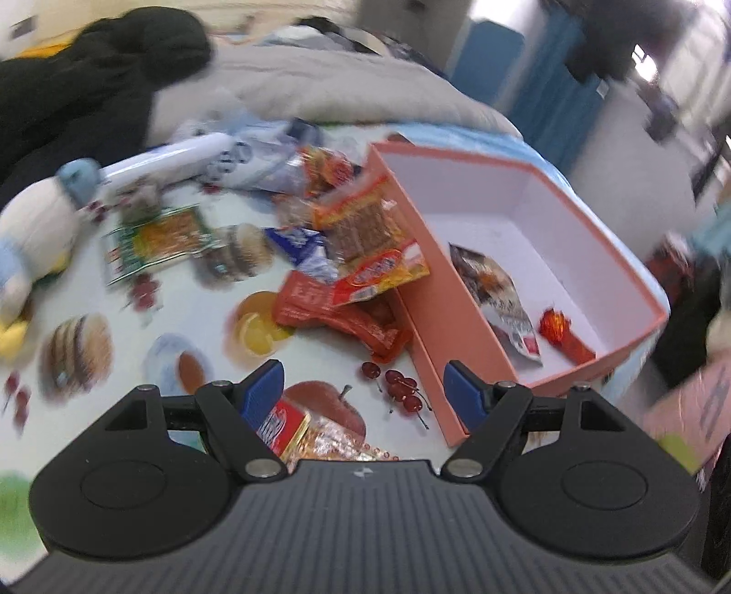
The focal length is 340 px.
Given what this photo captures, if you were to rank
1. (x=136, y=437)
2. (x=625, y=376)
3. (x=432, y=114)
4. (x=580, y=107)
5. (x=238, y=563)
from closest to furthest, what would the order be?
(x=238, y=563) → (x=136, y=437) → (x=625, y=376) → (x=432, y=114) → (x=580, y=107)

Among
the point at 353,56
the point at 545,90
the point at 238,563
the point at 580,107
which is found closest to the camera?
the point at 238,563

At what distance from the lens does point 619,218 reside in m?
1.815

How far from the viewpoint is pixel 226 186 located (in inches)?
17.74

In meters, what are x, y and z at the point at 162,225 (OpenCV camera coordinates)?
(-0.255, -0.078, 0.374)

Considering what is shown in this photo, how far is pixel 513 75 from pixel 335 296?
2.395 metres

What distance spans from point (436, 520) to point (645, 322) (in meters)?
0.466

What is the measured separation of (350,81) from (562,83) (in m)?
1.878

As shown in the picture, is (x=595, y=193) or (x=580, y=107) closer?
(x=580, y=107)

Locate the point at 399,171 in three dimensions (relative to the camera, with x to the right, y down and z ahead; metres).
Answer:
(0.047, -0.156, 0.445)

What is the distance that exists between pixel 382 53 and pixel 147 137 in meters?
1.287

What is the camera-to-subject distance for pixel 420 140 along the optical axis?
0.713 m

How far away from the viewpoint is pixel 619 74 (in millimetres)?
942

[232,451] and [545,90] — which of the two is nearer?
[232,451]

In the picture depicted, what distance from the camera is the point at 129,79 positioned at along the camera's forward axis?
43.8 centimetres

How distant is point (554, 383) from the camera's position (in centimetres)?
21.7

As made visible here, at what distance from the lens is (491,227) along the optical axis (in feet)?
1.787

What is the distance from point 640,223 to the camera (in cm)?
167.1

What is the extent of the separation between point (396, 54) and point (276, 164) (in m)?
1.797

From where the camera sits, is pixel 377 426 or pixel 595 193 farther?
pixel 595 193

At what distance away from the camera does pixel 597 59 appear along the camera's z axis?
93.7cm

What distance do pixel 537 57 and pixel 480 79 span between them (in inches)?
31.33

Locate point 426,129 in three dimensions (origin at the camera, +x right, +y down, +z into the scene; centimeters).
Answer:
(15.0, -38.2, 76.0)
